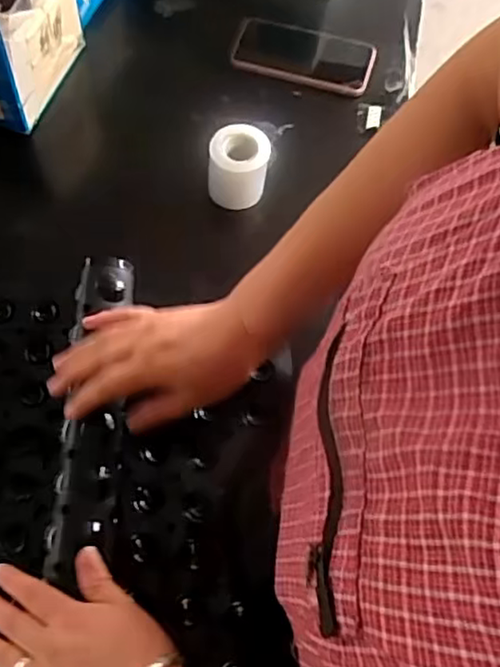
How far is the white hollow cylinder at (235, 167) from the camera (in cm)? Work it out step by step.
Opposite edges: (239, 123), (239, 212)
Real size ≈ 9.4 cm
Size in pixels = 212 - 123 = 89 px
Focal length ≈ 630 px
Distance = focal length * real size / size in pixels = 630 * 9.4 / 89 = 66.5 cm
